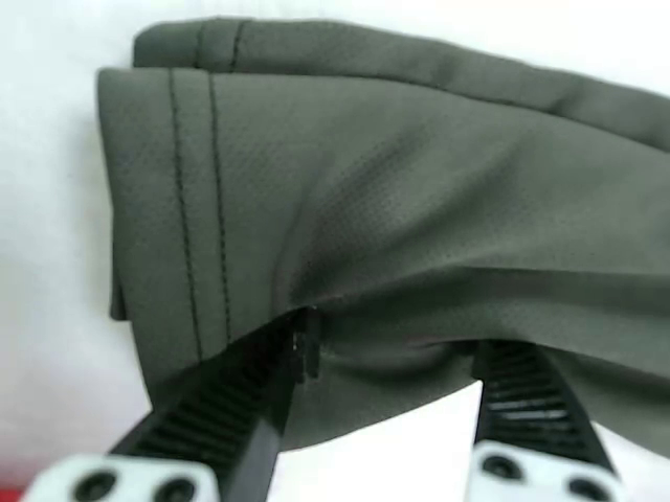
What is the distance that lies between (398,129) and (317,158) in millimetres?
17

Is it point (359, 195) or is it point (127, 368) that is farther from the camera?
point (127, 368)

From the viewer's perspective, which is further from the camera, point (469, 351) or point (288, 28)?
point (469, 351)

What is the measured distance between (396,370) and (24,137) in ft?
0.335

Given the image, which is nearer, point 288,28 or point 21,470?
point 288,28

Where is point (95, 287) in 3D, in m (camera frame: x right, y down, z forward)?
(-0.059, 0.009, 0.118)

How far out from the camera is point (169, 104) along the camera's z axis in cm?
9.2

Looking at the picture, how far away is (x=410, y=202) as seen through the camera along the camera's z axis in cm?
9.9

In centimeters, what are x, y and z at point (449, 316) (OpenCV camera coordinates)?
(2.7, 1.5, 11.0)

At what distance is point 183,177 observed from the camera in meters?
0.094

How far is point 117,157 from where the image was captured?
93 mm

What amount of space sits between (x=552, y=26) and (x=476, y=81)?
0.022 m

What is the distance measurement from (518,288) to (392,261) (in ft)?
0.104

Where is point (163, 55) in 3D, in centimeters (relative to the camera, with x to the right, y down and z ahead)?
(-3.3, -3.8, 9.3)

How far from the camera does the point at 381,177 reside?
98 millimetres

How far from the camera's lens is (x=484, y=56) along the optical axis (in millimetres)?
99

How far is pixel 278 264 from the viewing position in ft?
0.348

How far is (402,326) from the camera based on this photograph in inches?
4.53

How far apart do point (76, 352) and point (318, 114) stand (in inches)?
3.52

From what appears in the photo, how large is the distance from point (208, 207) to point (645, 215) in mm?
96

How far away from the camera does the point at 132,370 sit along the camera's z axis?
0.419 ft
